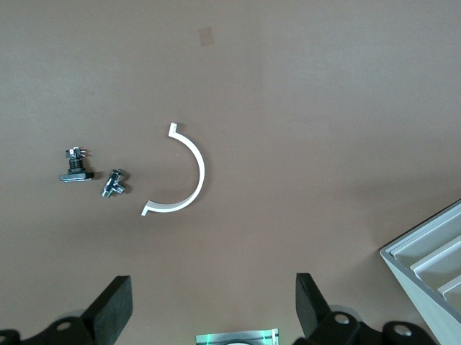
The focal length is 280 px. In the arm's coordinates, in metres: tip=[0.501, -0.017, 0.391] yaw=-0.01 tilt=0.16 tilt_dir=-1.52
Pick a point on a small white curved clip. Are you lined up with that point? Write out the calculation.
Small white curved clip: pixel (153, 206)
Spot straight below the gripper: (225, 158)
Offset right in the image ≈ -0.146 m
Offset up in the image ≈ -0.091 m
Image right, in the arm's axes = (cos(yaw), sin(yaw)) = (cos(-0.01), sin(-0.01)) = (1.000, -0.010)
Image up, in the arm's axes = (-sin(yaw), cos(yaw)) = (0.010, 1.000)
Move = offset right · image right + offset up · image up = -0.146 · (1.000, -0.010) + (-0.091) · (0.010, 1.000) = (-0.147, -0.090) m
Goal = tip + move = (0.501, -0.017) + (-0.147, -0.090) = (0.354, -0.107) m
Distance to move = √((-0.147)² + (-0.090)²) = 0.172 m
Lined up (within 0.02 m)? 0.172 ≥ 0.02, so no
